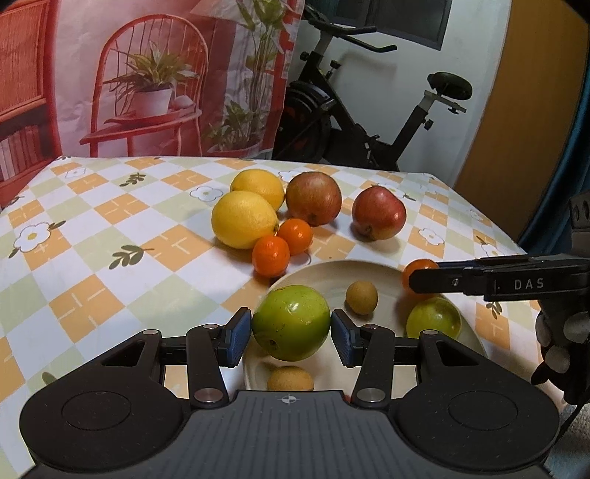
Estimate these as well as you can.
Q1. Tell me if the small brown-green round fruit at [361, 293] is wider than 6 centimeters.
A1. No.

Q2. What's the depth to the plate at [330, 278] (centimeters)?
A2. 23.9 centimeters.

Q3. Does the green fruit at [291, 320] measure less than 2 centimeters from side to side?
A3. No.

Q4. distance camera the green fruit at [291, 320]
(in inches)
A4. 5.5 inches.

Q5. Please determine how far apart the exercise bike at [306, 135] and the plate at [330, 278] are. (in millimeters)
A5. 1262 millimeters.

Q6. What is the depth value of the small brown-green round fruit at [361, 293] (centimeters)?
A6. 21.5 centimeters.

